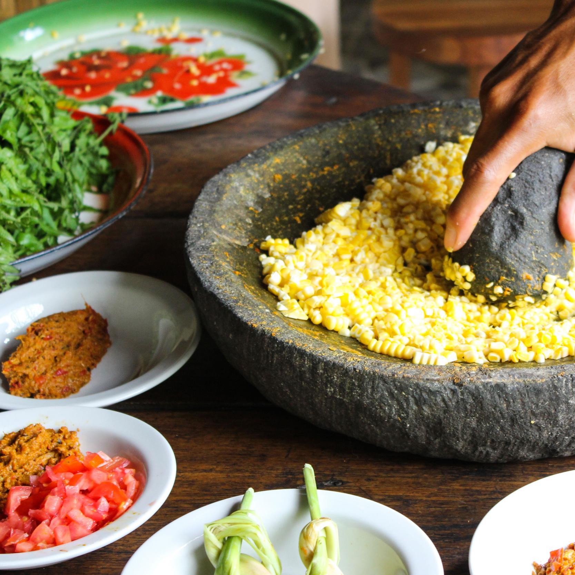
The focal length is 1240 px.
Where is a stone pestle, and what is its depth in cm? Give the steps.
Position in the image: (520, 232)
Edges: (492, 299), (554, 149)
Size in the image = sqrt((554 - 492)^2 + (299 - 149)^2) = 162 px
Actual size ≈ 11.3 cm
Depth = focal length * actual size / size in the image = 1240 * 11.3 / 162 = 86.5 cm
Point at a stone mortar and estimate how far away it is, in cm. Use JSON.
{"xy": [496, 389], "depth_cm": 72.9}
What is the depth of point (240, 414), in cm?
84.0
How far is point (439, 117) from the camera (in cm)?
102.7
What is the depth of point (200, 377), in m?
0.875
